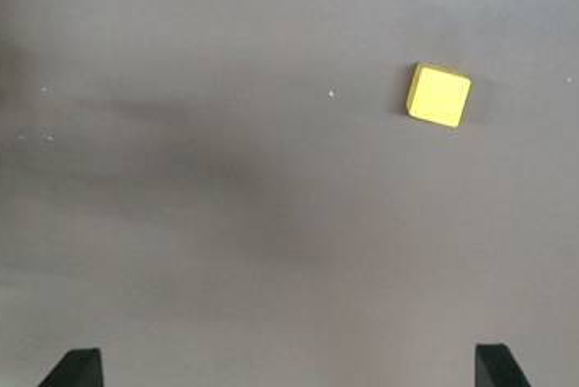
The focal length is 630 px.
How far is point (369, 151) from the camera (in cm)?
68.2
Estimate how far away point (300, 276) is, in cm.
72.0
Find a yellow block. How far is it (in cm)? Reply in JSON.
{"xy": [437, 93], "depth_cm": 61.9}
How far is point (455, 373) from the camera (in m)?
0.735
